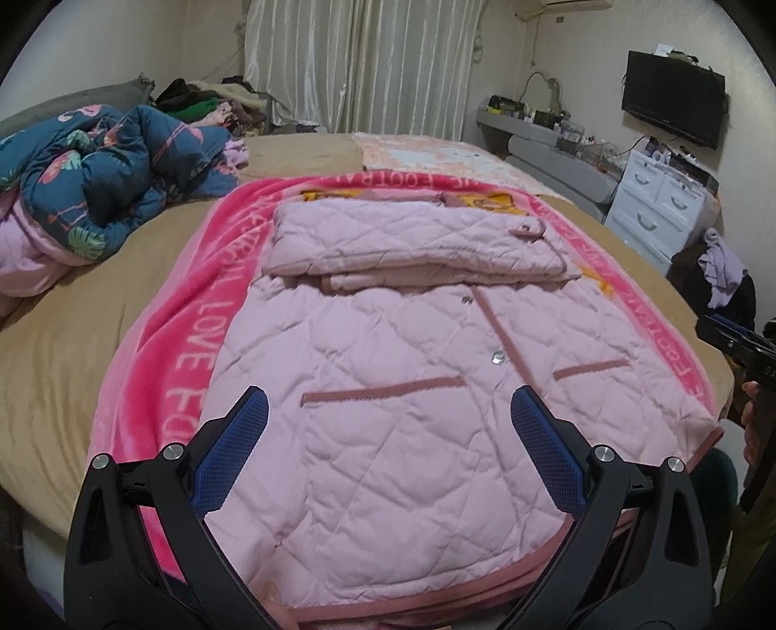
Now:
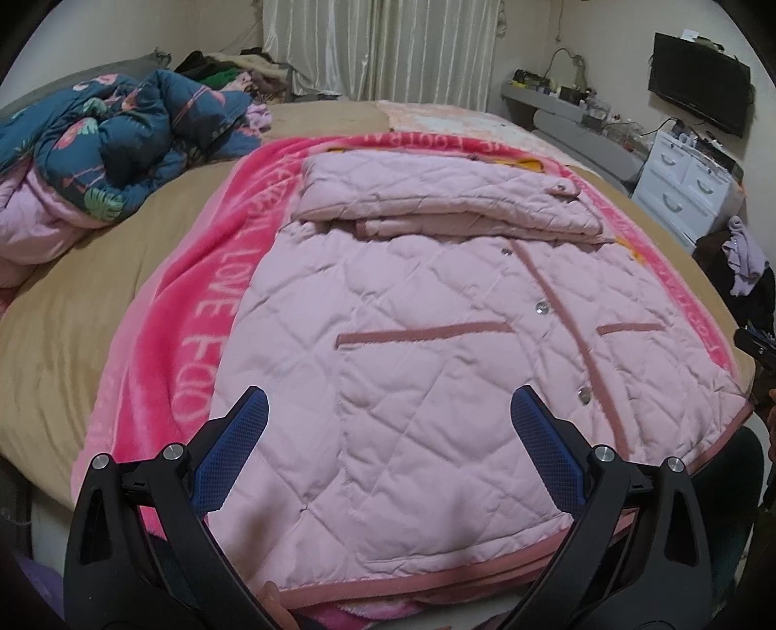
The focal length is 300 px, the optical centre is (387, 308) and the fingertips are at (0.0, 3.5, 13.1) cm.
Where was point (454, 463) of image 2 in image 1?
[406, 507]
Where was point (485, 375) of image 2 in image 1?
[435, 429]
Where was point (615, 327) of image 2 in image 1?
[572, 370]
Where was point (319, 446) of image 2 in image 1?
[289, 492]
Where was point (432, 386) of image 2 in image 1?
[386, 441]
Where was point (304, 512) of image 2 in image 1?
[278, 548]
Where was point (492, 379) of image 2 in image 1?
[441, 433]
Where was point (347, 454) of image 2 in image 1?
[313, 499]
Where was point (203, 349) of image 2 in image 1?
[185, 401]
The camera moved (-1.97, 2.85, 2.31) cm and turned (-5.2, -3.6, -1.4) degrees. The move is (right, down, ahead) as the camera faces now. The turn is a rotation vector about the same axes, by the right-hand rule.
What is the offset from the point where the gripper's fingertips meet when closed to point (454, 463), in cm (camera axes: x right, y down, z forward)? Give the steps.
In image 1: (406, 507)
Lens distortion: too large to triangulate
Estimated depth ~ 16.0 cm
Right of the camera ~ 4.0 cm
Down from the camera ~ 9.3 cm
Offset = (right, down, depth) - fingertips = (4.0, 9.3, 16.0) - (0.0, 3.5, 13.1) = (4.0, 5.8, 2.9) cm
If I closed now, would that point be between the fingertips? no
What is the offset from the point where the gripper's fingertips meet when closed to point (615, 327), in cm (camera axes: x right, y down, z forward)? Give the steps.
In image 1: (572, 370)
Lens distortion: too large to triangulate
Estimated depth ~ 24.3 cm
Right of the camera ~ 23.7 cm
Down from the camera ~ 2.0 cm
Offset = (right, down, depth) - fingertips = (23.7, 2.0, 24.3) - (0.0, 3.5, 13.1) = (23.7, -1.5, 11.2) cm
If I closed now, would that point be between the fingertips? no
